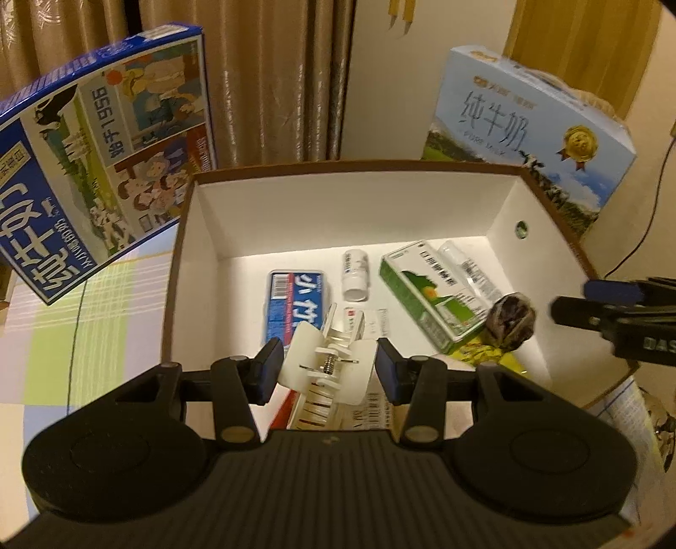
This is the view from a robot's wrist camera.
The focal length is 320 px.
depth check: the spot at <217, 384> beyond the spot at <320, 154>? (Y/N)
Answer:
N
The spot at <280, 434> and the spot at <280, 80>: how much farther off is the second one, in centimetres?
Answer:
It's 102.4 cm deeper.
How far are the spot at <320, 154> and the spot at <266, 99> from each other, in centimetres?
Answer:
Roughly 34.3 cm in a straight line.
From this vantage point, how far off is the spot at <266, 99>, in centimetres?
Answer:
117.4 cm or so.
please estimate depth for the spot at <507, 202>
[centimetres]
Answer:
Looks like 32.9 cm.
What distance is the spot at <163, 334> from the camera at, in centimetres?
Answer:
16.0 cm, roughly.
